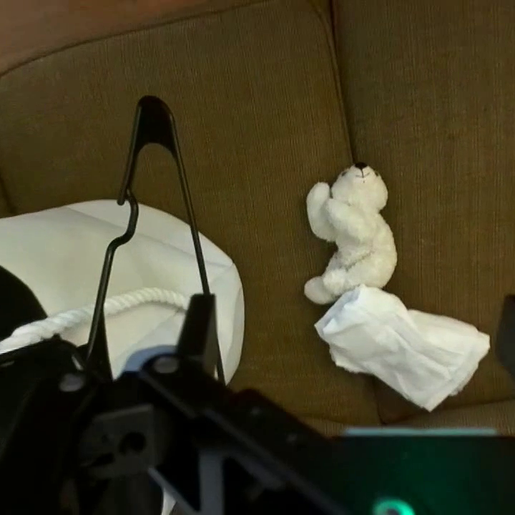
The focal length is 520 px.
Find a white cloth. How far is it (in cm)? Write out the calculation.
Pixel: (418, 349)
Endpoints: (330, 308), (470, 378)
Size in the image = sqrt((470 - 330)**2 + (378 - 308)**2) = 157 px
Physical size ~ 19.6 cm
Distance from the camera = focal length * physical size / size in the image = 520 * 19.6 / 157 = 64.9 cm
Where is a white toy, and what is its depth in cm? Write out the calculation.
Pixel: (345, 204)
Endpoints: (350, 290), (353, 166)
Size in the image = sqrt((353 - 350)**2 + (290 - 166)**2) = 124 px
Physical size ~ 15.7 cm
Distance from the camera = focal length * physical size / size in the image = 520 * 15.7 / 124 = 65.8 cm
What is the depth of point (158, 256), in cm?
63.0
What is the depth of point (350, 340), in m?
0.685
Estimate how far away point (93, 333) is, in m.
0.401
